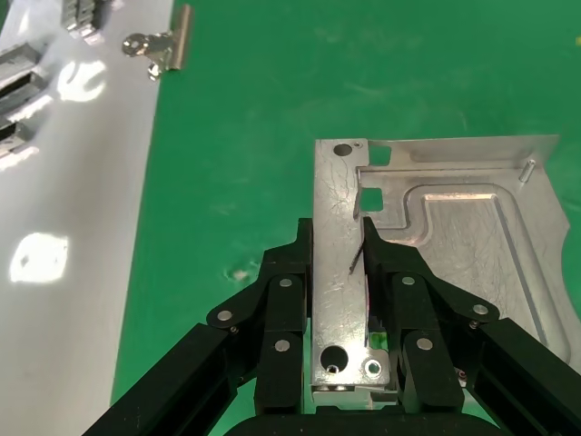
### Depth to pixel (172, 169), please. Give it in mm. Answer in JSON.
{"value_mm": 281}

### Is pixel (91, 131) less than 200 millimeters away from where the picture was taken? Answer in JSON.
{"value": false}

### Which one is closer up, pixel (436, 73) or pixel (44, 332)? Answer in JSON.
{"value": "pixel (436, 73)"}

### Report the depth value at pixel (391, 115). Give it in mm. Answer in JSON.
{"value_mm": 241}

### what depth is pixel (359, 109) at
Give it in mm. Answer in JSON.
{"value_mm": 250}

